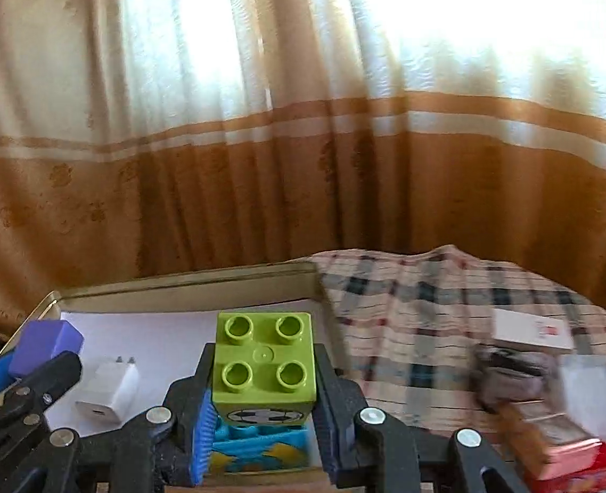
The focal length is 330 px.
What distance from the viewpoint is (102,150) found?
0.976 meters

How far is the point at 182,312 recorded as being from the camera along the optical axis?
30.5cm

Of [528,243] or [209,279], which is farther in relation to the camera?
[528,243]

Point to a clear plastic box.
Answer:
(591,395)

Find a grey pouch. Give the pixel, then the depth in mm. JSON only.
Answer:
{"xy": [512, 373], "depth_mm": 176}

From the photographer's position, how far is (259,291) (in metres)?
0.306

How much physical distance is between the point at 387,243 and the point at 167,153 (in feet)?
2.677

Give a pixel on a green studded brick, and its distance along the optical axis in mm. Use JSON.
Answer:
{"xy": [264, 363], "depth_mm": 95}

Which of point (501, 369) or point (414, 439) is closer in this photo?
point (414, 439)

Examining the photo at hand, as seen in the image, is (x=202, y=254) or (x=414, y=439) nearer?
(x=414, y=439)

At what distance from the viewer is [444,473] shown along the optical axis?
63 mm

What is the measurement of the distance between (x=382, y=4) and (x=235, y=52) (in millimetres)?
363

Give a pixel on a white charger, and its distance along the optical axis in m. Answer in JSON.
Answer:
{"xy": [109, 390], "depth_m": 0.190}

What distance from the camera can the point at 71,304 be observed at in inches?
11.32

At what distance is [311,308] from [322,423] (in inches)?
8.56

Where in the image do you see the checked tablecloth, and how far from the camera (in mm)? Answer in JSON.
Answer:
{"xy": [413, 323], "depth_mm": 286}

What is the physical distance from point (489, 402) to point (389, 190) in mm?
438

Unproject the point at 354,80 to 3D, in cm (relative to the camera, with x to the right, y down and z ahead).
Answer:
(10.1, -30.2, 54.0)

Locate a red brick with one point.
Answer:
[578,469]

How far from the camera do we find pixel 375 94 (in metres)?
0.511

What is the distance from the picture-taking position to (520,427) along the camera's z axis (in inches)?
5.60

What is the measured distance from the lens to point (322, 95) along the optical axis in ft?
1.856

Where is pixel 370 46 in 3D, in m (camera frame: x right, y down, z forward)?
(0.123, -0.339, 0.473)
